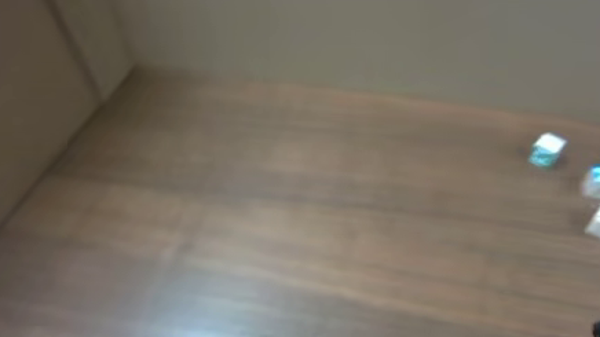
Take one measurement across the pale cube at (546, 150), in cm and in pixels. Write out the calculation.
True size: about 4.6 cm
Edges: (539, 165), (554, 134)
Size in the image = sqrt((554 - 539)^2 + (165 - 134)^2) = 34 px
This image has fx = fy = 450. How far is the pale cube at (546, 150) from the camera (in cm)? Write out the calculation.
Distance = focal length * true size / size in the image = 450 * 4.6 / 34 = 60.9 cm
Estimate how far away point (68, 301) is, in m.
0.53
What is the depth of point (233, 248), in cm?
56.2
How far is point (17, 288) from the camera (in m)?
0.54
